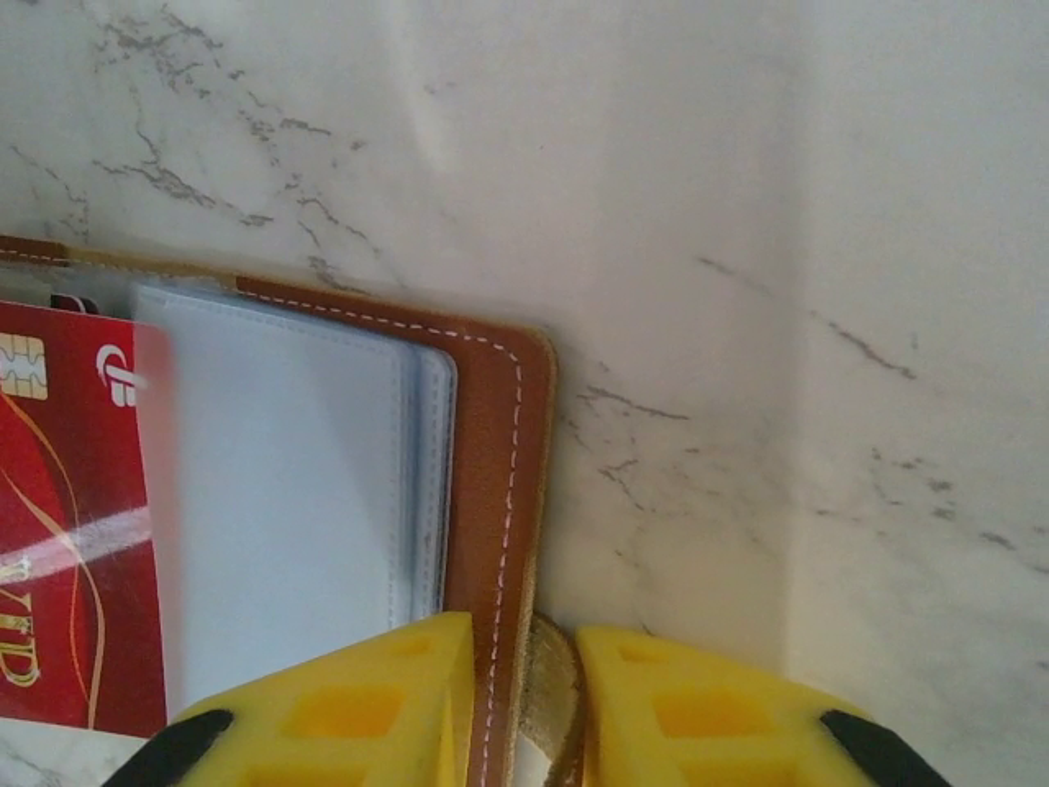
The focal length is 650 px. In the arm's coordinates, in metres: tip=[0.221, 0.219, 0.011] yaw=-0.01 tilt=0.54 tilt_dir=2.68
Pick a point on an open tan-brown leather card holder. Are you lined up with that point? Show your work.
Open tan-brown leather card holder: at (494, 494)
Where the gripper would land: (528, 647)
Offset right in the image ≈ -0.003 m
Offset up in the image ≈ 0.024 m
Image right, in the arm's axes = (cos(yaw), sin(yaw)) = (cos(-0.01), sin(-0.01)) = (1.000, -0.010)
Image up, in the arm's axes = (-sin(yaw), cos(yaw)) = (0.010, 1.000)
Move = offset right * image right + offset up * image up = -0.003 * (1.000, -0.010) + 0.024 * (0.010, 1.000) = (-0.003, 0.024) m
Target = tip + move = (0.221, 0.219) + (-0.003, 0.024) = (0.218, 0.243) m
Distance to move = sqrt((-0.003)^2 + 0.024^2) = 0.024 m
Lined up (within 0.02 m)? 0.024 >= 0.02, so no
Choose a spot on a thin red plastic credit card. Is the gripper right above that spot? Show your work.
Thin red plastic credit card: at (74, 525)
Where the gripper would land: (528, 647)
Offset right in the image ≈ -0.086 m
Offset up in the image ≈ 0.008 m
Image right, in the arm's axes = (cos(yaw), sin(yaw)) = (cos(-0.01), sin(-0.01)) = (1.000, -0.010)
Image up, in the arm's axes = (-sin(yaw), cos(yaw)) = (0.010, 1.000)
Move = offset right * image right + offset up * image up = -0.086 * (1.000, -0.010) + 0.008 * (0.010, 1.000) = (-0.086, 0.009) m
Target = tip + move = (0.221, 0.219) + (-0.086, 0.009) = (0.135, 0.228) m
Distance to move = sqrt((-0.086)^2 + 0.009^2) = 0.086 m
Lined up (within 0.02 m)? 0.086 >= 0.02, so no
